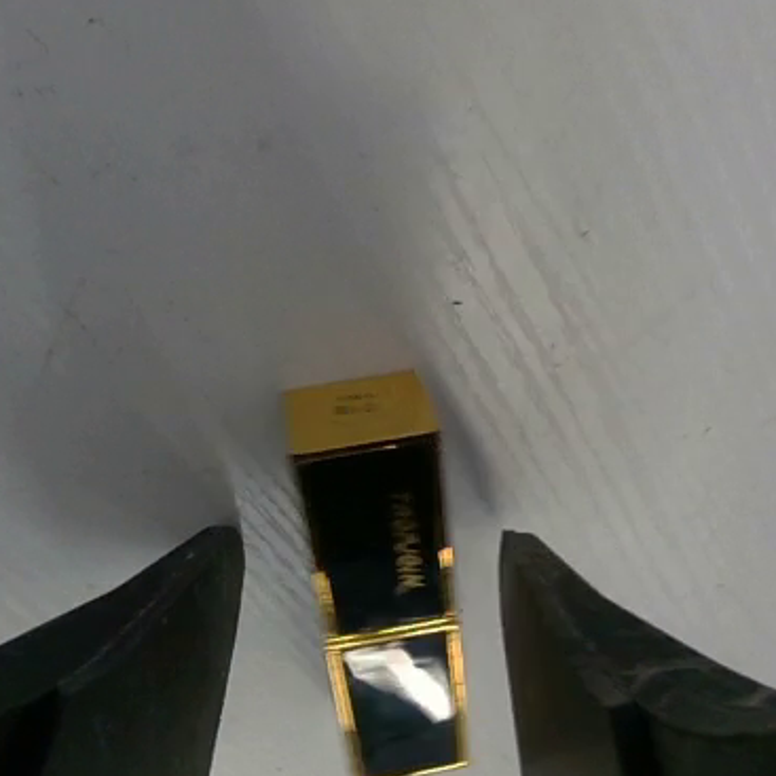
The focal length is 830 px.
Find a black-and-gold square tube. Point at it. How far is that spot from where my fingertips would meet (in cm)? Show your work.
Where the fingertips would meet: pixel (366, 550), depth ~ 14.9 cm
Black-and-gold square tube: pixel (362, 436), depth ~ 12.4 cm
Forward = object depth - fingertip depth = 12.4 - 14.9 = -2.5 cm
Right of the fingertips ~ 0.0 cm
Down from the fingertips ~ -2.0 cm
Total distance = sqrt(forward**2 + right**2 + down**2) = sqrt((-2.5)**2 + 0.0**2 + (-2.0)**2) = 3.2 cm
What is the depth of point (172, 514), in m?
0.15
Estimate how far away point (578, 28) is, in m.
0.12
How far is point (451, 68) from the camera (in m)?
0.12
